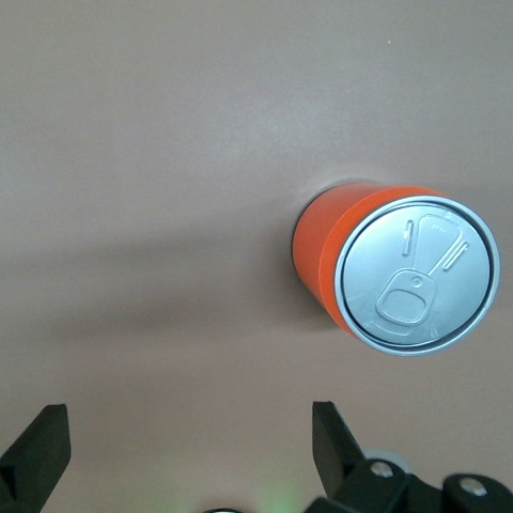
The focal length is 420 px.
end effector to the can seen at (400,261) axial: 25.4 cm
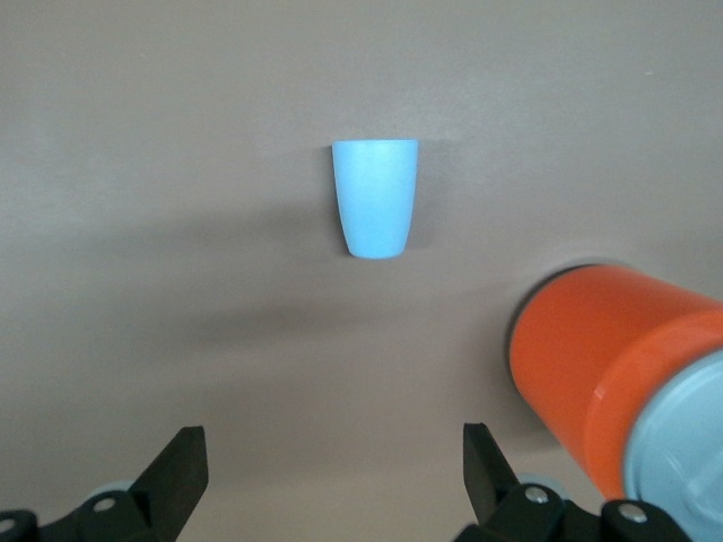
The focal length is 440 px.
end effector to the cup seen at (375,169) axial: 21.5 cm
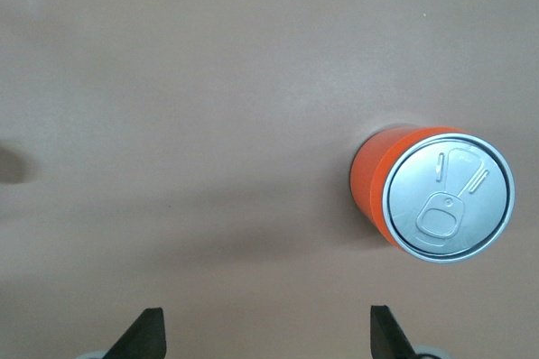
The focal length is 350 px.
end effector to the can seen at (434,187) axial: 27.7 cm
